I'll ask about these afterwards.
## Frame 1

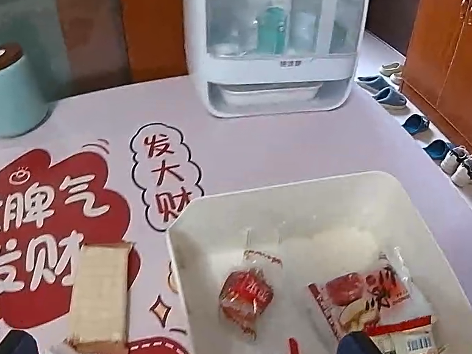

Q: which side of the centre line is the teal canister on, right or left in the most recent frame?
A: left
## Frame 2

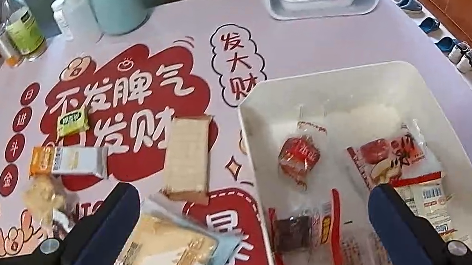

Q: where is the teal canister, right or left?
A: left
